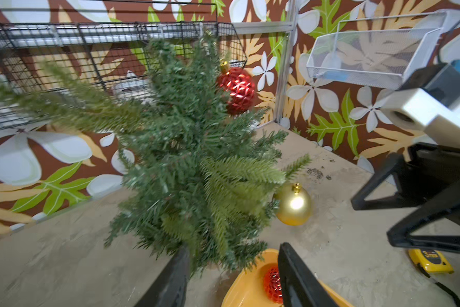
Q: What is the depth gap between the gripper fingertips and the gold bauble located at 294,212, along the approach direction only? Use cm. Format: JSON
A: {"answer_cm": 11.9}
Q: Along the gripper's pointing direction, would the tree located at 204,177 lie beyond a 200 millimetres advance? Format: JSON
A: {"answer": false}
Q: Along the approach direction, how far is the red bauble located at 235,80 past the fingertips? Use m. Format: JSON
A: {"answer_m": 0.154}
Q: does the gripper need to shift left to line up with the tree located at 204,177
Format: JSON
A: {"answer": true}
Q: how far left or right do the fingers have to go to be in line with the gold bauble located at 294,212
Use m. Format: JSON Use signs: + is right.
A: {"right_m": 0.082}
